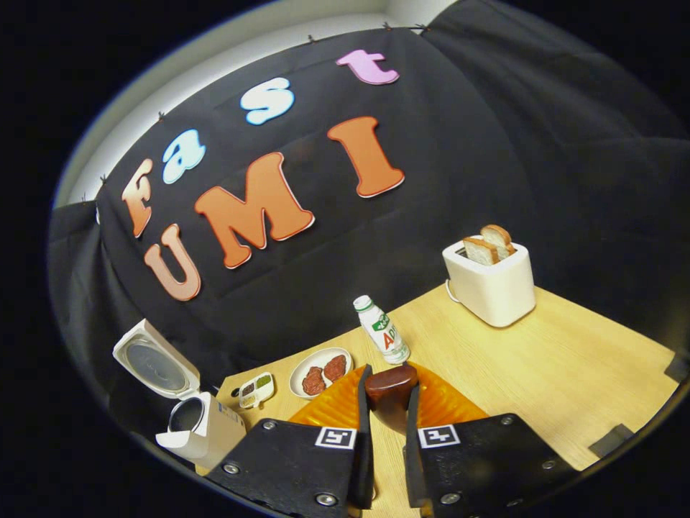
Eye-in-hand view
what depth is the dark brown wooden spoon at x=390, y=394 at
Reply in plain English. Roughly 9.3 cm.
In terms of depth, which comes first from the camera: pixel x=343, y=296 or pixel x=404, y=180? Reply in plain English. Pixel x=404, y=180, it seems.
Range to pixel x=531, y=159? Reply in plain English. The depth is 55.1 cm.
